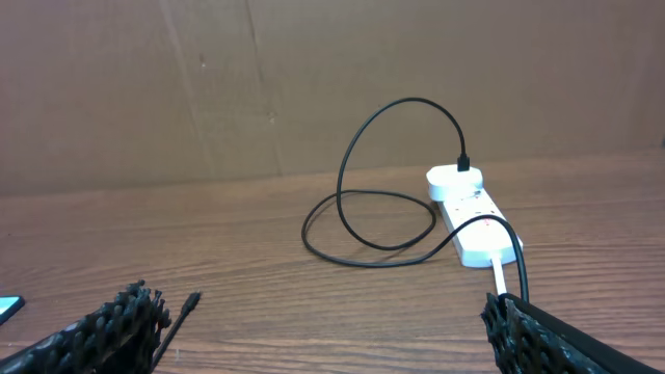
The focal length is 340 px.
Which is further off, the surface at (111,276) or the surface at (220,38)?

the surface at (220,38)

Distance of the surface at (583,106) relative to the surface at (220,38)? Roughly is fine.

613 millimeters

Is the surface at (583,106) more distant from the camera than 200 millimeters? Return a boolean.

true

Is the surface at (301,180) further back in the scene than the surface at (135,244)? Return a boolean.

true

What depth would a depth sensor at the camera report for the surface at (308,39)? Roughly is fine.

549 millimeters

How far does the surface at (135,244) sit from the surface at (163,46)? Roughly is fine.

338 millimeters

